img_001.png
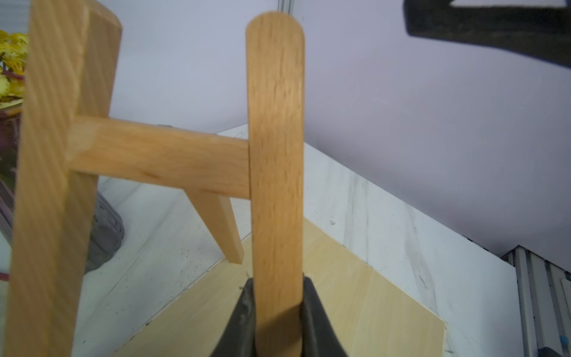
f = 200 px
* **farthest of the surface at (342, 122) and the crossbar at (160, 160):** surface at (342, 122)
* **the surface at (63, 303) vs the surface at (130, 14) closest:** surface at (63, 303)
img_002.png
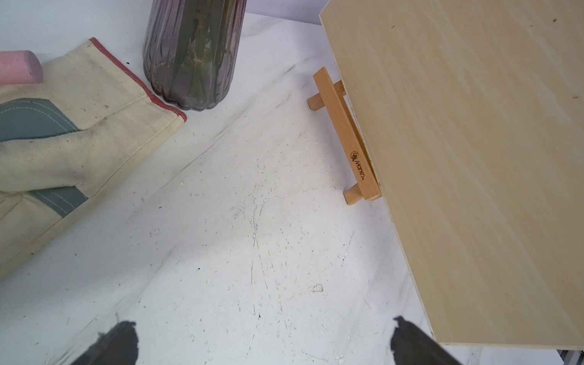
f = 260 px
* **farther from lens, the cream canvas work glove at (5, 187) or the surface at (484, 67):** surface at (484, 67)
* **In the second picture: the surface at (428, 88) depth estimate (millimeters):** 269
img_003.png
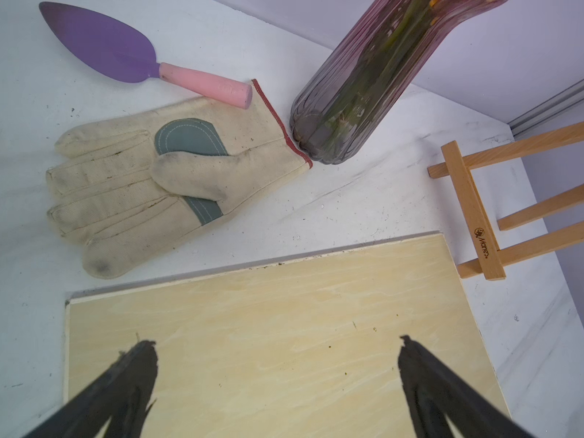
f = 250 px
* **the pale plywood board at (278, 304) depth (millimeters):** 252
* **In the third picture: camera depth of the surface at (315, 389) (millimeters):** 240
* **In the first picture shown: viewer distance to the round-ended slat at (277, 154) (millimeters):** 66
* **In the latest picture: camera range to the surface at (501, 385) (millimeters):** 343
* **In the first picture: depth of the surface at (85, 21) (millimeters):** 63
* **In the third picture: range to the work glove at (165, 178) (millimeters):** 226
